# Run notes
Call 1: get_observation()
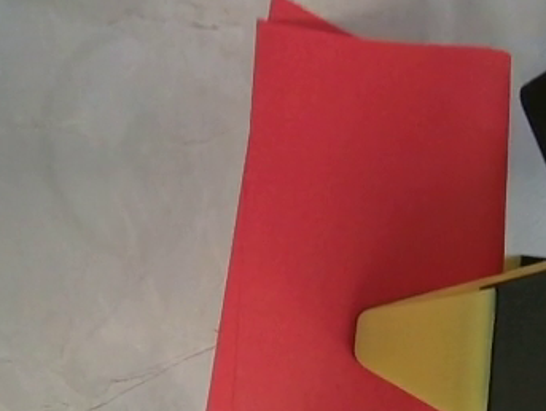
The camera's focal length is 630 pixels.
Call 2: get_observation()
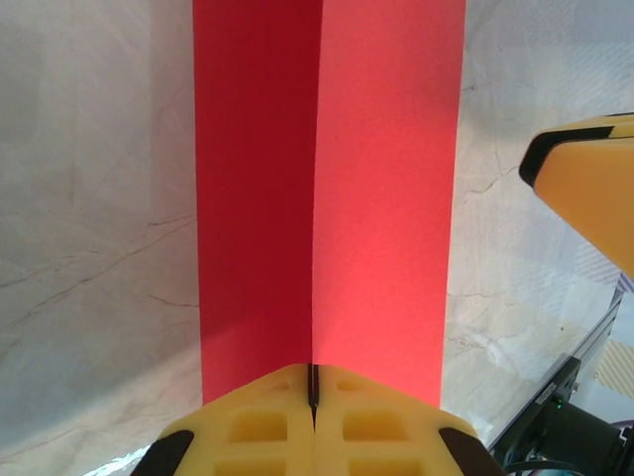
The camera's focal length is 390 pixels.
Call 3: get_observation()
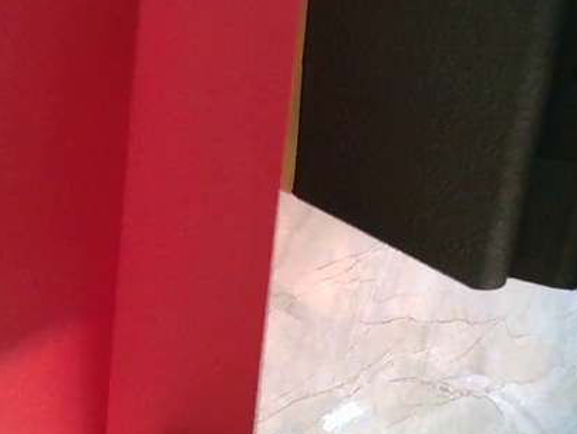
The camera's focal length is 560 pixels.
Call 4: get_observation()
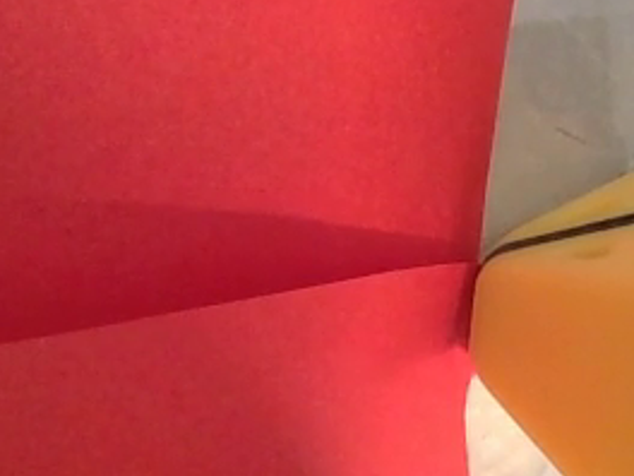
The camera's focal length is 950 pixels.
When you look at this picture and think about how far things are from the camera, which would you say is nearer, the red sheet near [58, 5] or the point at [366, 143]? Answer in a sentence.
In the depth comparison of the red sheet near [58, 5] and the point at [366, 143], the closer one is the red sheet near [58, 5].
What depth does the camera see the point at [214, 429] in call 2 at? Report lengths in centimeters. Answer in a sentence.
The picture puts the point at [214, 429] in call 2 at a depth of 6.3 cm.
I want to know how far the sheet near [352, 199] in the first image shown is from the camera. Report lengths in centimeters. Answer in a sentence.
The sheet near [352, 199] in the first image shown lies at roughly 18.4 cm from the camera.
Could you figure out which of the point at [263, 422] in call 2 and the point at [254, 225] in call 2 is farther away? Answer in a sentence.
Of the point at [263, 422] in call 2 and the point at [254, 225] in call 2, the one sitting further away is the point at [254, 225] in call 2.
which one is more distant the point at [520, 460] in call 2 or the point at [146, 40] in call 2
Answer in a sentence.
Depth comparison of the point at [520, 460] in call 2 and the point at [146, 40] in call 2: the farther is the point at [520, 460] in call 2.
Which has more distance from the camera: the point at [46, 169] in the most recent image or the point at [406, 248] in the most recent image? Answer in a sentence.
Of the point at [406, 248] in the most recent image and the point at [46, 169] in the most recent image, the one with the larger depth is the point at [406, 248] in the most recent image.
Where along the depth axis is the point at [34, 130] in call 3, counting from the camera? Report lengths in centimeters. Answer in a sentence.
The point at [34, 130] in call 3 appears at a camera distance of 10.3 cm.
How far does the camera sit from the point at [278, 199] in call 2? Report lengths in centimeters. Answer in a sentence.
The point at [278, 199] in call 2 sits 8.9 cm from the camera.
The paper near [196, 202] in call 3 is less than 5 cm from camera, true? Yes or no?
No
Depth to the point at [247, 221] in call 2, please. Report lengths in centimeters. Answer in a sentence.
The range from the camera to the point at [247, 221] in call 2 is 9.1 cm.
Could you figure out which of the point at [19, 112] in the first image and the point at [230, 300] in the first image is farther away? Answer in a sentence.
Between the point at [19, 112] in the first image and the point at [230, 300] in the first image, the more distant from the lens is the point at [230, 300] in the first image.
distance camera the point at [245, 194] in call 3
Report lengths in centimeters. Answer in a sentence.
Looking through the camera, the point at [245, 194] in call 3 is about 8.5 cm away.
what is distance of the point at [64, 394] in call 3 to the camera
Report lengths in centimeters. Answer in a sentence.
The distance from the camera to the point at [64, 394] in call 3 is 11.5 cm.
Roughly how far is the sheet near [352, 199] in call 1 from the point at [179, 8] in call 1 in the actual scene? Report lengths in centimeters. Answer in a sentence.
The vector from the sheet near [352, 199] in call 1 to the point at [179, 8] in call 1 has a length of 7.5 cm.
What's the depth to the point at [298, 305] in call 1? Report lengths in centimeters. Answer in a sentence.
The depth of the point at [298, 305] in call 1 is 17.8 cm.
